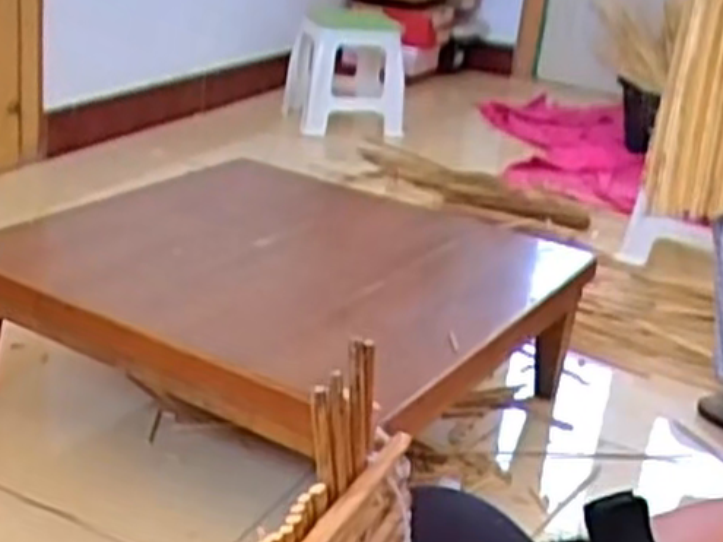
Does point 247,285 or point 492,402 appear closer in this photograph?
point 247,285

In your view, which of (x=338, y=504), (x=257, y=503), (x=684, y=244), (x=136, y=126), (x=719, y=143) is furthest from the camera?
(x=136, y=126)

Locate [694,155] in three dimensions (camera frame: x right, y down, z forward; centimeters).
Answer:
(46.7, -16.3, 149.8)

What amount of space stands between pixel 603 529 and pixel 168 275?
1.219 m

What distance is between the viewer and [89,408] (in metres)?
1.529

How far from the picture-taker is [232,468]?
4.431ft

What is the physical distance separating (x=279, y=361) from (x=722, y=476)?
0.740 m

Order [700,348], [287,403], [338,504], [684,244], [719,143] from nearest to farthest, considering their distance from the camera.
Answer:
1. [338,504]
2. [287,403]
3. [719,143]
4. [700,348]
5. [684,244]

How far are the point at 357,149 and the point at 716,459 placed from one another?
1.539 meters

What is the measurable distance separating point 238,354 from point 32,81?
0.849 metres

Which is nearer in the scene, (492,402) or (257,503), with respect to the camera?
(257,503)

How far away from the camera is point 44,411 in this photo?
1501 millimetres

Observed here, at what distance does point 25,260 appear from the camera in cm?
143.0

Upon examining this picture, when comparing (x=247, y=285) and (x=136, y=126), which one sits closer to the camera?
(x=247, y=285)

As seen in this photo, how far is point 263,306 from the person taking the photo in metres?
1.362

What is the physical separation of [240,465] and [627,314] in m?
0.903

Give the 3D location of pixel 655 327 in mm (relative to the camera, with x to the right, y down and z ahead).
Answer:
(538, 104, 1959)

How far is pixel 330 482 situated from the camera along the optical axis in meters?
0.314

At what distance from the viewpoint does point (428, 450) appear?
4.610 ft

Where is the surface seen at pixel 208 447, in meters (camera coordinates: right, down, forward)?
(-0.204, 0.234, 1.368)

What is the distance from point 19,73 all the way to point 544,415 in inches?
42.62

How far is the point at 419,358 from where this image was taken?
1269 millimetres

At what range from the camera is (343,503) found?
31.1 centimetres
